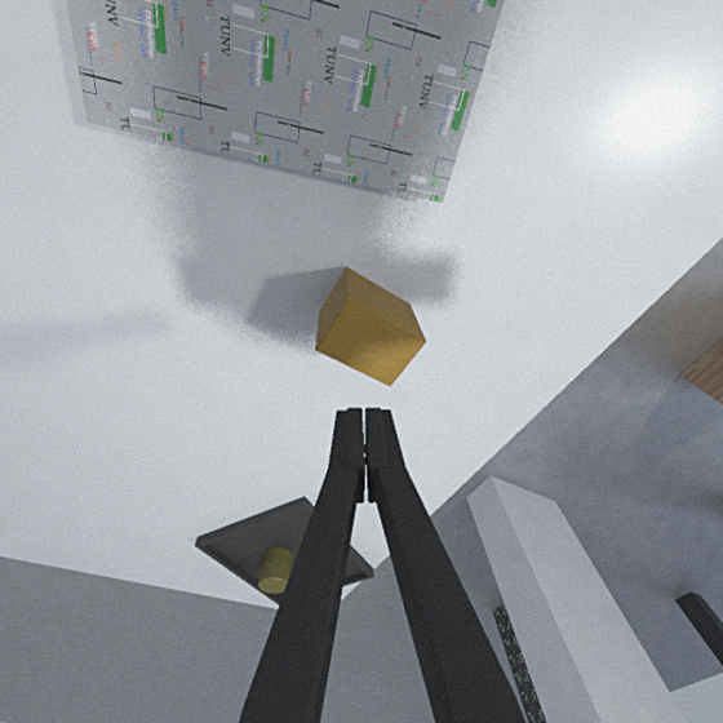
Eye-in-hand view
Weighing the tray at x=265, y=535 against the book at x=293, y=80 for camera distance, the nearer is the book.
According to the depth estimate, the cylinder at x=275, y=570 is 427mm from the camera.
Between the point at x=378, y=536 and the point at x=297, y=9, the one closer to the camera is the point at x=297, y=9.
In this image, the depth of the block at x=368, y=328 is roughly 221mm.
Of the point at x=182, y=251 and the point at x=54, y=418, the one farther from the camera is the point at x=54, y=418.
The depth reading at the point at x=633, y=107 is 220mm.
